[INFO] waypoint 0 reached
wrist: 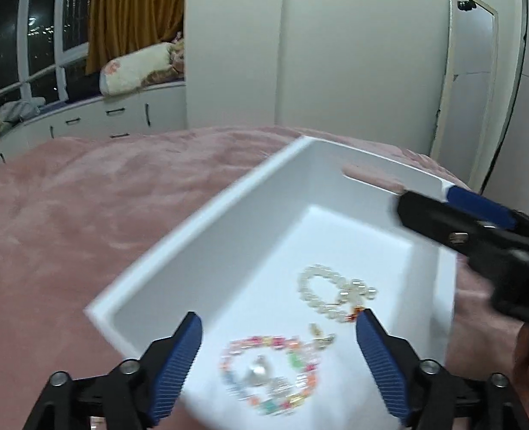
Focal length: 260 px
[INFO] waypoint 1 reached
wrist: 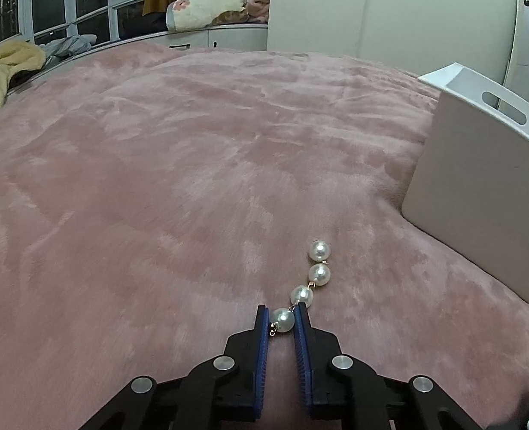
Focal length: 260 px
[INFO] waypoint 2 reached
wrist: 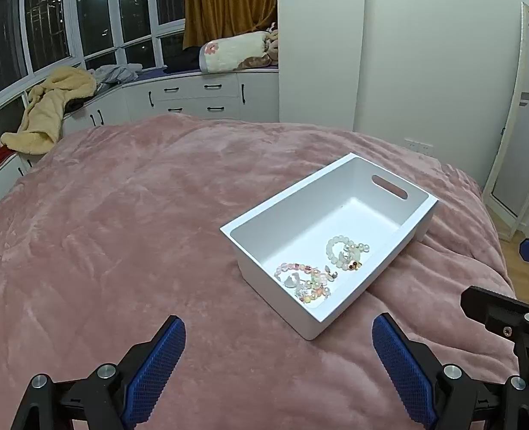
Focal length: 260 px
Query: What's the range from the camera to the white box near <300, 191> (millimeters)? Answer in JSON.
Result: {"result_mm": 404}
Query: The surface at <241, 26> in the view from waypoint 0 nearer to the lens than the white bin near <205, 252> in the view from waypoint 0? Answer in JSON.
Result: {"result": false}
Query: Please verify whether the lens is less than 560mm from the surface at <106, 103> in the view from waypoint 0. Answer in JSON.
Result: {"result": false}
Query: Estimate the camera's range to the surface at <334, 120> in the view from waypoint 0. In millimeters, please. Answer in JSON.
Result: {"result_mm": 1172}
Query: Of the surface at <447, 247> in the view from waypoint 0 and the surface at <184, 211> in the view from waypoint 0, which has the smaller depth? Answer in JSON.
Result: {"result": "surface at <447, 247> in the view from waypoint 0"}
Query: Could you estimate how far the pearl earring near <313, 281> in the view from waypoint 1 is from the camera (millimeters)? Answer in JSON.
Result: {"result_mm": 124}
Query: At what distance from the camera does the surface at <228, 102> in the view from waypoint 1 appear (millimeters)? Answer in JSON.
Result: {"result_mm": 278}
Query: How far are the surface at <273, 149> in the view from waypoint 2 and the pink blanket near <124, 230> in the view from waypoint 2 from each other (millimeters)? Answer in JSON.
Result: {"result_mm": 410}
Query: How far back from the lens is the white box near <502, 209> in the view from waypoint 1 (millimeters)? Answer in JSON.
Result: {"result_mm": 107}
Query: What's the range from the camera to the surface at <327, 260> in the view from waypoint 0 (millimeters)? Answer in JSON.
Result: {"result_mm": 278}
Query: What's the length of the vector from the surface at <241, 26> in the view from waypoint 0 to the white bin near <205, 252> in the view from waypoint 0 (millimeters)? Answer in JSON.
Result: {"result_mm": 1013}
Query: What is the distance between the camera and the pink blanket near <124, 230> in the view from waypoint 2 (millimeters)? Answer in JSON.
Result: {"result_mm": 478}
